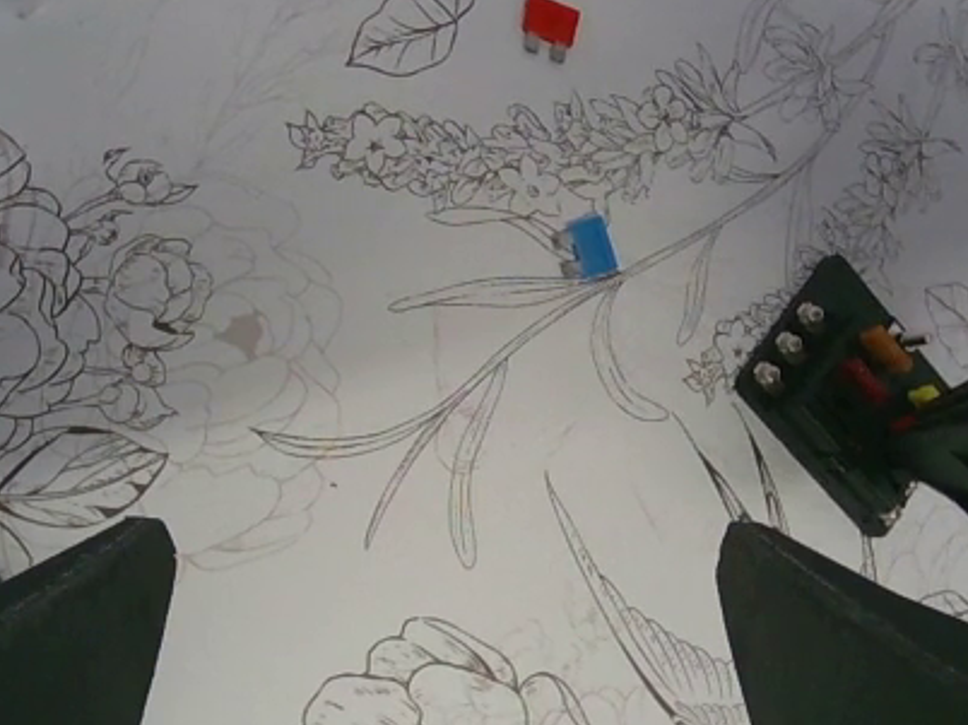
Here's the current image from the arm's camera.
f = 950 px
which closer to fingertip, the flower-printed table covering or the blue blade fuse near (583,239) flower-printed table covering
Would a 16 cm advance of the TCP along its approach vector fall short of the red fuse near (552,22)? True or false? true
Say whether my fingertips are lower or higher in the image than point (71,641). higher
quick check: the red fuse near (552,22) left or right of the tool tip right
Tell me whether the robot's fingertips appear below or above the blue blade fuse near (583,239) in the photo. below
